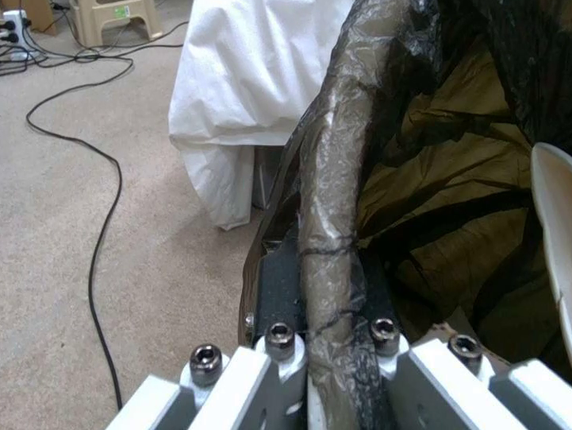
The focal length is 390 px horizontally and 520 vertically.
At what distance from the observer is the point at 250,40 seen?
50.9 cm

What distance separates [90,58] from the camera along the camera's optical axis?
149.4cm

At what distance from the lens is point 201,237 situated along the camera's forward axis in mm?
742

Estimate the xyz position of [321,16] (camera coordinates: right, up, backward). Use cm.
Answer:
(4.6, 19.0, -49.0)

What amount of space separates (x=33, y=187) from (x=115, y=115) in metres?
0.332

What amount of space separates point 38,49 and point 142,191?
112.9cm

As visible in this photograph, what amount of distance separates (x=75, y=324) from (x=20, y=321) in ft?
0.302

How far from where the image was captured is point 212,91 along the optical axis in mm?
535

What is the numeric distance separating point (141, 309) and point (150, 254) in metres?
0.109

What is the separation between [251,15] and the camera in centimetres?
50.0

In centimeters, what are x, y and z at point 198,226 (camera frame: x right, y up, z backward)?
(-17.2, -1.6, -76.5)

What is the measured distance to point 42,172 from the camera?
91.6 centimetres

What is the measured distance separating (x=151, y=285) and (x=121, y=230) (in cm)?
15.3

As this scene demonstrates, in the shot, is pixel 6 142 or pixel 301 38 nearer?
pixel 301 38

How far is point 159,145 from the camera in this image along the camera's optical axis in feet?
3.284

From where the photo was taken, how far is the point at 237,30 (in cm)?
50.5

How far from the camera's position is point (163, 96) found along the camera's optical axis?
1.221 meters

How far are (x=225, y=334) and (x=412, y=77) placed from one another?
49.8cm

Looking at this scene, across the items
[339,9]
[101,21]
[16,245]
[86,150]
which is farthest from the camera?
[101,21]

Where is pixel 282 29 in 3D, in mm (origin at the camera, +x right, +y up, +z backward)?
(-4, 182, -502)

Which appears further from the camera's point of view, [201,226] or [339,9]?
[201,226]

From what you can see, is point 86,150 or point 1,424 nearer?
point 1,424

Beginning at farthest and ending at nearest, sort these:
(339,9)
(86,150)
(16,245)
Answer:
(86,150), (16,245), (339,9)
